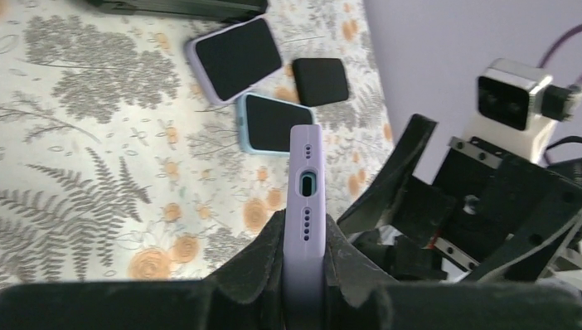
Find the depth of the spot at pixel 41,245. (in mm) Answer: Approximately 268 millimeters.
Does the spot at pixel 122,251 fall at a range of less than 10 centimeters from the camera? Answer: No.
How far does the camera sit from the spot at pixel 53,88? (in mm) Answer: It's roughly 288 millimeters from the lens.
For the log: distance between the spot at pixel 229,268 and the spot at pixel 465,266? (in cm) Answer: roughly 24.3 centimeters
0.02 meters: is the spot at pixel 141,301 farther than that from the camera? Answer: Yes.
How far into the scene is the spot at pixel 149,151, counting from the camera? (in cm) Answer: Its depth is about 34.5 centimeters.
